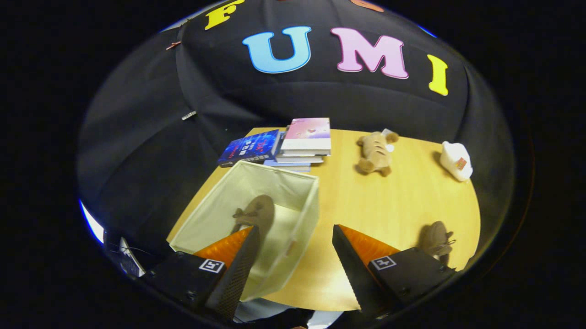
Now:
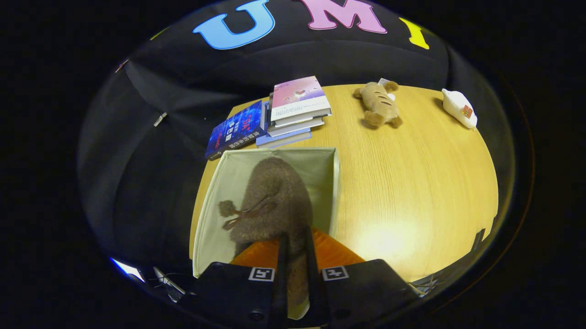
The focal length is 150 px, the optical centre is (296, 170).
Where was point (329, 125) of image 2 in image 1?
[327, 165]
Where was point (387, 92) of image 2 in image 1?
[387, 142]
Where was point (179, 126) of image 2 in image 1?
[202, 128]
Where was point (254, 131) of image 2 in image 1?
[265, 154]
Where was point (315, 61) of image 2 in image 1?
[334, 101]
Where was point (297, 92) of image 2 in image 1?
[309, 130]
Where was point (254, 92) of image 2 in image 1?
[275, 119]
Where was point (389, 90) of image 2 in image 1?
[390, 141]
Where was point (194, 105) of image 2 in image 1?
[221, 114]
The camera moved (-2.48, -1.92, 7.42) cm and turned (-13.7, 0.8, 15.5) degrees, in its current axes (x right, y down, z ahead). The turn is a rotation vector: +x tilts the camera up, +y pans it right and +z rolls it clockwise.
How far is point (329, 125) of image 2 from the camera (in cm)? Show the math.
Match in image 1: (327, 165)
Lens distortion: too large to triangulate
Estimated depth ~ 43.2 cm
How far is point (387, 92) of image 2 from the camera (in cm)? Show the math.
Match in image 1: (387, 142)
Lens distortion: too large to triangulate
Estimated depth ~ 38.6 cm
